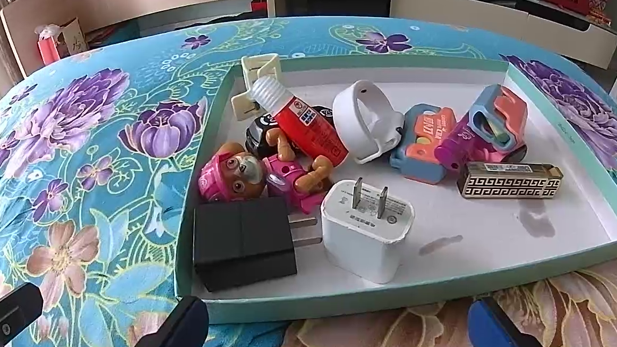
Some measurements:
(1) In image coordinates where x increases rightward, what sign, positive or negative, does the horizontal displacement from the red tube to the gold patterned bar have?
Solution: positive
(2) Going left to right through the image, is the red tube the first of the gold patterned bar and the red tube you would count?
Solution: yes
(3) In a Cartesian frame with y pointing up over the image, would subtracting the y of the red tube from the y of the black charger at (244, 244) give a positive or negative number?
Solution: negative
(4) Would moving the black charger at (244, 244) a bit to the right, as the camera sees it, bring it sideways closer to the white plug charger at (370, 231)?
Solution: yes
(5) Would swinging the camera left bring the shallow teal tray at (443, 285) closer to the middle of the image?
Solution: no
